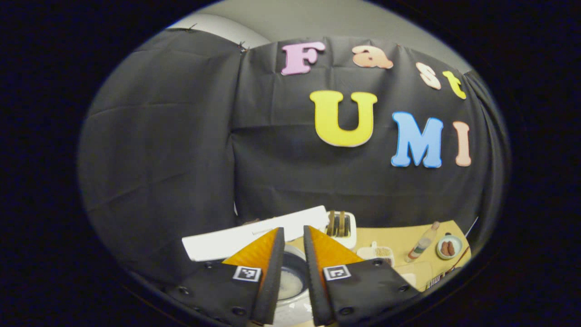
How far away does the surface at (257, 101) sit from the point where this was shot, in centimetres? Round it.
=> About 81 cm.
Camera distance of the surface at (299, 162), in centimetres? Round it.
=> Estimated at 81 cm.
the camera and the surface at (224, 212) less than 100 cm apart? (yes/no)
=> yes
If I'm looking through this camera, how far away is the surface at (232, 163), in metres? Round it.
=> About 0.87 m from the camera.
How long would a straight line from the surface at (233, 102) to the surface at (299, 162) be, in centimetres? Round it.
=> It comes to 63 cm.
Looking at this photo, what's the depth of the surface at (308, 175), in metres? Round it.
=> Somewhere near 0.81 m.
